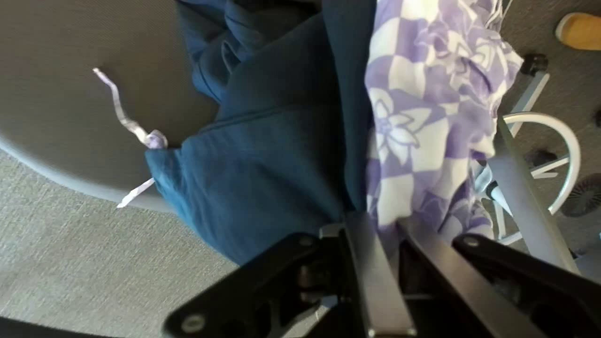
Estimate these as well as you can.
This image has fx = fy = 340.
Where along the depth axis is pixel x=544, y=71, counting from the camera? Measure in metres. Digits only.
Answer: 1.110
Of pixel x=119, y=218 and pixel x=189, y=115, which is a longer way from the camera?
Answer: pixel x=119, y=218
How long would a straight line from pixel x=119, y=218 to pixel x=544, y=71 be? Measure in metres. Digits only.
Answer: 1.533
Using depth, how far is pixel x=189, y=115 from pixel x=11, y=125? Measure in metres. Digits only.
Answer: 0.157
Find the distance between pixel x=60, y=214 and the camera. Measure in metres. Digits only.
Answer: 1.222
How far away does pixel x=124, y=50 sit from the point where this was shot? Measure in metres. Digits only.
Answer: 0.291
